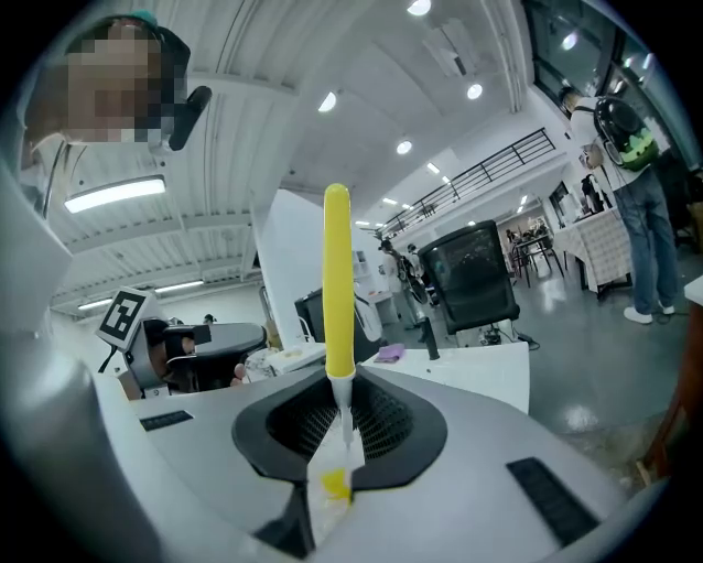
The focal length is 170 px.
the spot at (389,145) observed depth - 14.3ft
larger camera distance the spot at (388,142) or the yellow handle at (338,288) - the spot at (388,142)
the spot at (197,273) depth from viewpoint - 9.3ft
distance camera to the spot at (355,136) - 12.8ft
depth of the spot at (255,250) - 10.1ft
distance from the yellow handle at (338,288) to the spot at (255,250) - 12.0ft
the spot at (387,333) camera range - 9.5ft
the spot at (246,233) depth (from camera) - 8.4ft
